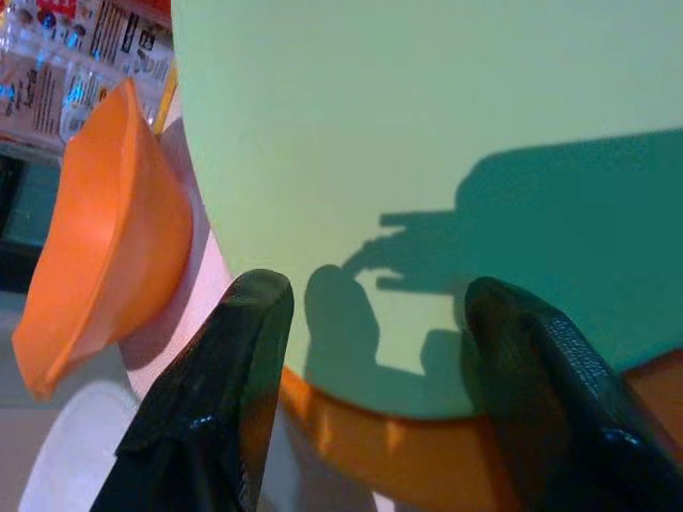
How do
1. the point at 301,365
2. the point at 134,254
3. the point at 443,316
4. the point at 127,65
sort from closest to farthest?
the point at 443,316 < the point at 301,365 < the point at 134,254 < the point at 127,65

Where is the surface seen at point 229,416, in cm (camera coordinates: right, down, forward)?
(-1.6, 2.3, 6.1)

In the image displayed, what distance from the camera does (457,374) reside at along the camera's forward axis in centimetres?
10.4

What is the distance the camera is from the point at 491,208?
10.5 centimetres

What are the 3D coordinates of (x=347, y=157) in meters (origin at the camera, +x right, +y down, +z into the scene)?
(0.001, -0.031, 0.138)

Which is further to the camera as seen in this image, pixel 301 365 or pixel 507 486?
pixel 301 365

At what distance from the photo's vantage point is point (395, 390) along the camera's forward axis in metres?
0.112

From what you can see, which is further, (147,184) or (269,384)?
(147,184)

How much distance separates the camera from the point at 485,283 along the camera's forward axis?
96mm

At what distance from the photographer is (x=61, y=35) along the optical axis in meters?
0.306

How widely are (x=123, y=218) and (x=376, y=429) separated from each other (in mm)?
137

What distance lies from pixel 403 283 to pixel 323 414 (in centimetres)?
4.6

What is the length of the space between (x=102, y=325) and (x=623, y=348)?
20.1 cm

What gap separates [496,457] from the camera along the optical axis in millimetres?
90

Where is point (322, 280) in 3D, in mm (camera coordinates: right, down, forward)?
(-6, 7, 136)

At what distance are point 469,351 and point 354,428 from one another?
0.130 feet

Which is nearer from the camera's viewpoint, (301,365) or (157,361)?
(301,365)

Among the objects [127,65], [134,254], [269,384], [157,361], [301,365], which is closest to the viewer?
[269,384]

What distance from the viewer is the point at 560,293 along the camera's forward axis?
95 mm

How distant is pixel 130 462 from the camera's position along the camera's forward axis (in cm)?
5.7

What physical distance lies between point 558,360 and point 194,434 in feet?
0.177

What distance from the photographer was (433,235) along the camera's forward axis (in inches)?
4.56
